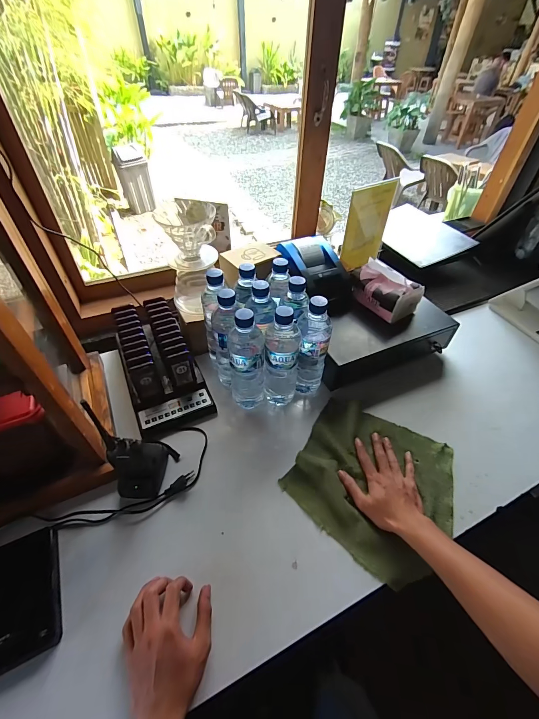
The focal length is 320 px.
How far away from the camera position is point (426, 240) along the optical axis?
3.387ft

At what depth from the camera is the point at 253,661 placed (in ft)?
1.321

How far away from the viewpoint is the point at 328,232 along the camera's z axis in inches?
39.09

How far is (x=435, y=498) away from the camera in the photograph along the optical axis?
53.2cm

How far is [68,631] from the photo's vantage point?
408 millimetres

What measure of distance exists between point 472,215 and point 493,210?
84 millimetres

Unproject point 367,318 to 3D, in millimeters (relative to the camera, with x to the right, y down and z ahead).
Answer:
(230, -97, 749)

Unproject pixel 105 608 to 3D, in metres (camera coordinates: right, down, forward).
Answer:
(-0.224, 0.339, 0.435)

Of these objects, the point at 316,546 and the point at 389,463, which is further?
the point at 389,463

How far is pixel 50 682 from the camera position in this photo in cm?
39.0

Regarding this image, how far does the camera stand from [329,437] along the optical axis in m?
0.605

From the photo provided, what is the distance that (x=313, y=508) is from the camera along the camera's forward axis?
0.518 m

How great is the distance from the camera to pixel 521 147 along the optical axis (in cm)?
100.0

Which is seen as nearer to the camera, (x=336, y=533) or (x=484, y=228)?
(x=336, y=533)

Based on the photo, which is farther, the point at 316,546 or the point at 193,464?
the point at 193,464

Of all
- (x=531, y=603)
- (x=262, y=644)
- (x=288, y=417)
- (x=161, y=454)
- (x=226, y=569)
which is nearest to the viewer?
(x=531, y=603)

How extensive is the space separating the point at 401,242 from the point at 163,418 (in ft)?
3.069

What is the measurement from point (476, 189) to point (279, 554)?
4.494 ft

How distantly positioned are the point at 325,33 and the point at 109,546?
103.1cm

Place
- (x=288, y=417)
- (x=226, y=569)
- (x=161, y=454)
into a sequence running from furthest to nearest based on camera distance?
1. (x=288, y=417)
2. (x=161, y=454)
3. (x=226, y=569)

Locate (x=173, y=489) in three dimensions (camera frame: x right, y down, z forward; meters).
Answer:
(-0.159, 0.216, 0.531)

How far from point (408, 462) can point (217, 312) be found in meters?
0.437

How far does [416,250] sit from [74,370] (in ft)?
3.281
